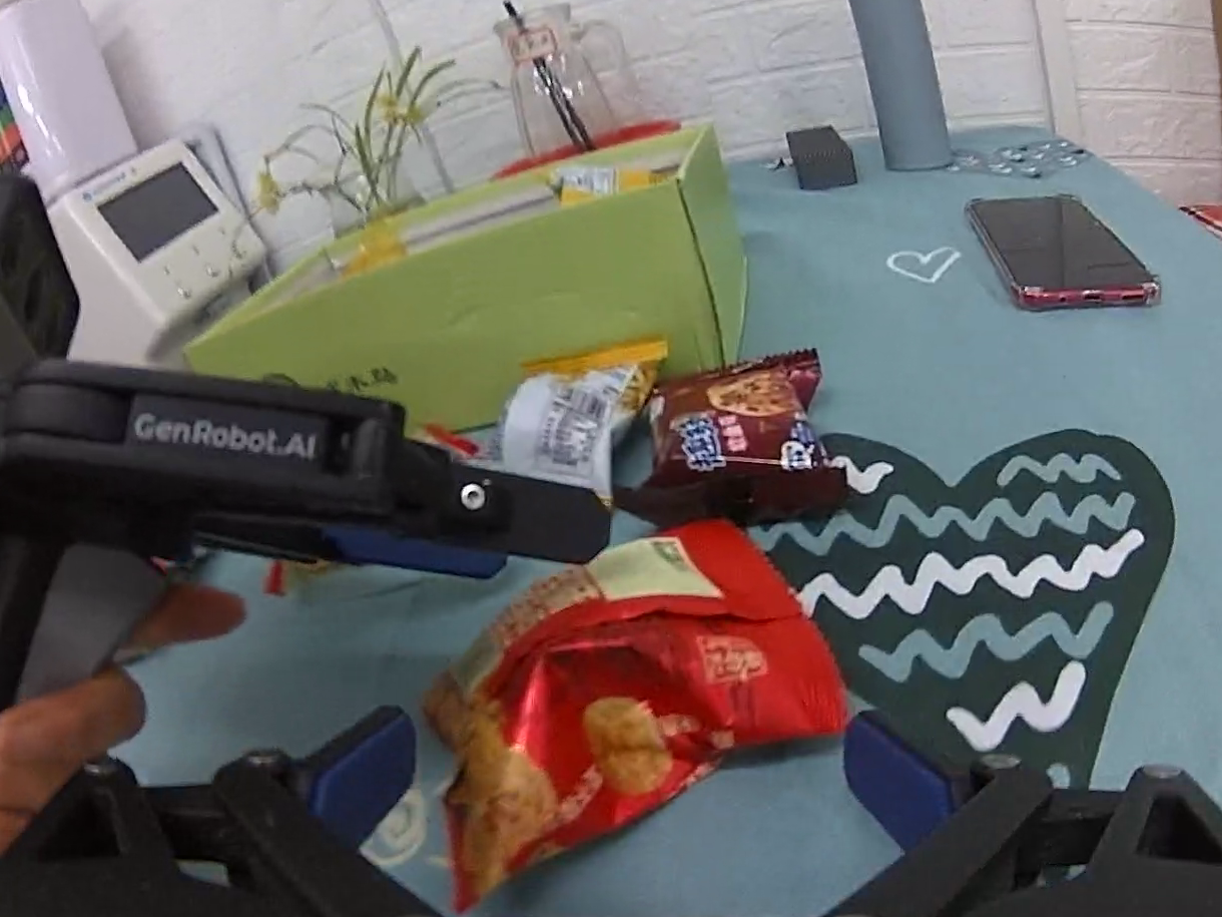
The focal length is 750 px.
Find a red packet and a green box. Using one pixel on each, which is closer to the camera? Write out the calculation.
Red packet: at (643, 672), depth ≈ 16.2 cm
Green box: at (513, 292), depth ≈ 30.4 cm
Comparison: 16.2 < 30.4
Closer to the camera: red packet
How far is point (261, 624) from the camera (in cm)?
27.4
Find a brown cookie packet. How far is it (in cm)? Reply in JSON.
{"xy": [734, 447], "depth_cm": 22.9}
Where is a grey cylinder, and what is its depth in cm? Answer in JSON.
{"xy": [897, 62], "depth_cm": 48.1}
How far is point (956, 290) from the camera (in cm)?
32.7
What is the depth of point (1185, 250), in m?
0.30
